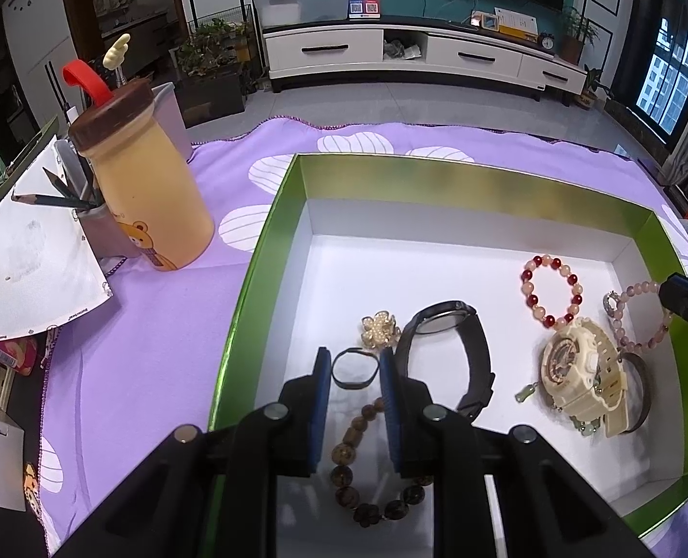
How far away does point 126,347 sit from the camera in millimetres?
173

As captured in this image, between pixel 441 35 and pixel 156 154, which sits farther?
pixel 441 35

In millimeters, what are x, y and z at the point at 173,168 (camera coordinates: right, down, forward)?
(-117, -75, 169)

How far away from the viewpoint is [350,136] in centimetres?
29.6

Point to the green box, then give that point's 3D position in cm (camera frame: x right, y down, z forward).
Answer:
(267,244), at (-3.4, -1.5, 12.9)

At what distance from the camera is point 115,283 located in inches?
8.01

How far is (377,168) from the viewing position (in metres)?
0.16

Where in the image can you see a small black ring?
(355,369)

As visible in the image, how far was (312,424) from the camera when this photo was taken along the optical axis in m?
0.07

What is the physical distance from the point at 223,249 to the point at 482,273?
193 millimetres

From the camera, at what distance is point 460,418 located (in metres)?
0.07

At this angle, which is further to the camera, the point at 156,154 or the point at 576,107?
the point at 576,107

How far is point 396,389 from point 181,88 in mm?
1683

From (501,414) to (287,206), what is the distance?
168 millimetres

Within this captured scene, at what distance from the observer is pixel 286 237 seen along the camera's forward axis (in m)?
0.15

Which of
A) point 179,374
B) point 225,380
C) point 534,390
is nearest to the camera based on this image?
point 225,380

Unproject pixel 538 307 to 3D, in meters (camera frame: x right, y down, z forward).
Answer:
(0.132, 0.020, 0.170)

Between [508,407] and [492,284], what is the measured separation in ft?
0.28

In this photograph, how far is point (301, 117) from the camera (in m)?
1.20
